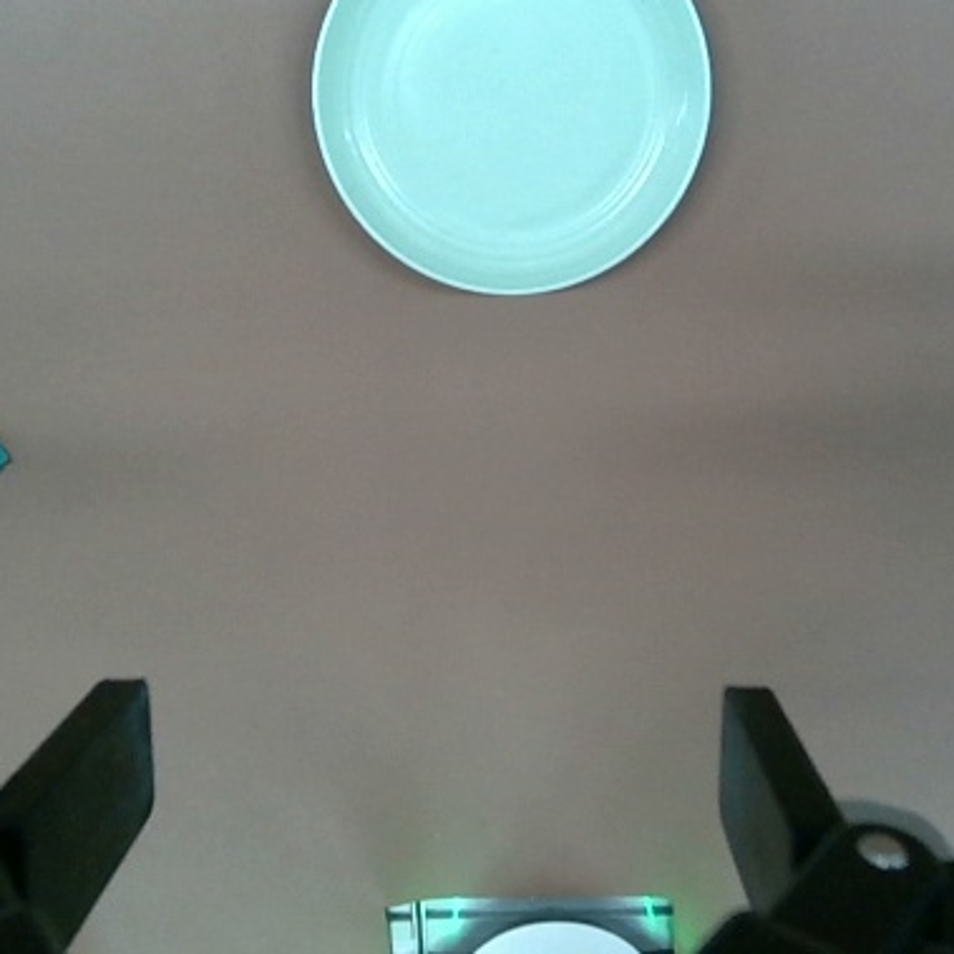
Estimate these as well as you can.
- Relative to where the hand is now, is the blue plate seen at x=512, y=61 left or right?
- Going by the photo, right.
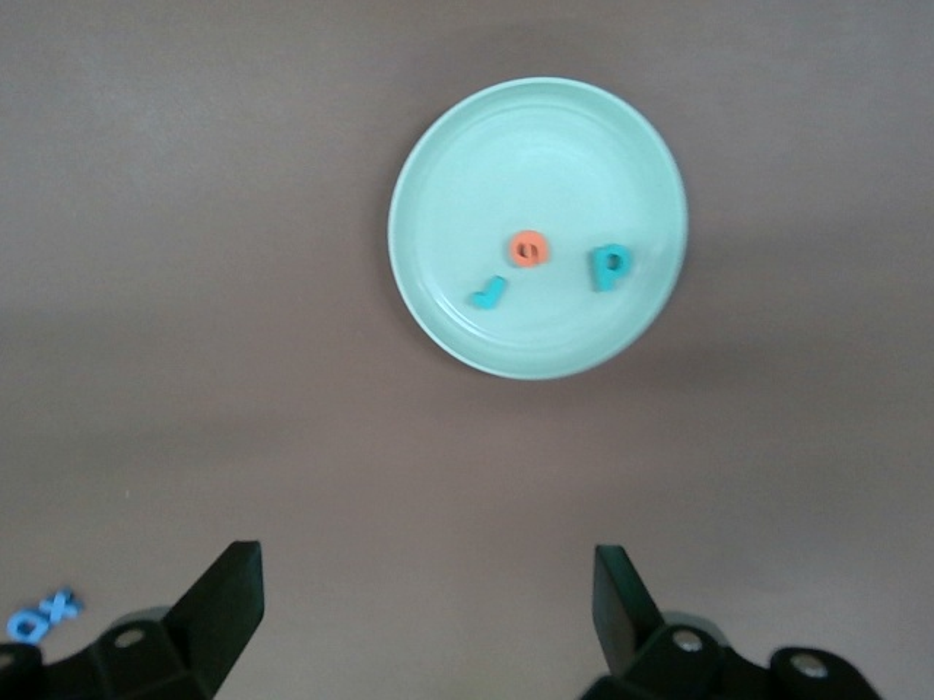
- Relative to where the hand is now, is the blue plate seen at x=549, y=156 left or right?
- Going by the photo, right.
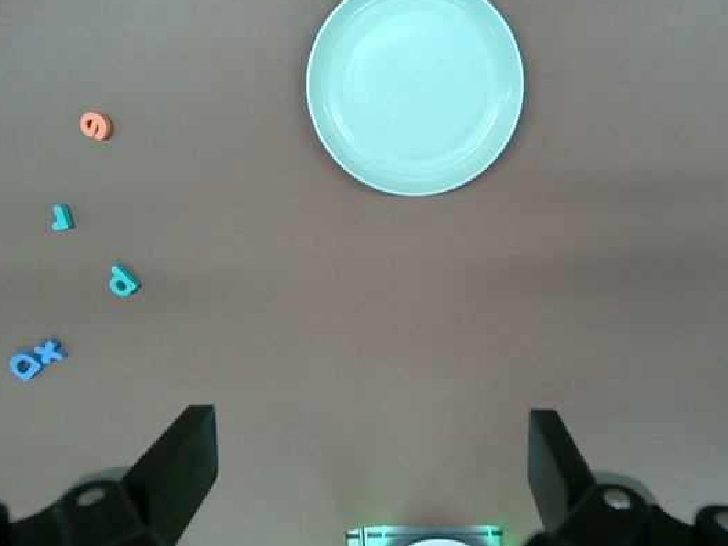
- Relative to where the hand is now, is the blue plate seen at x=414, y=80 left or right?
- Going by the photo, right.
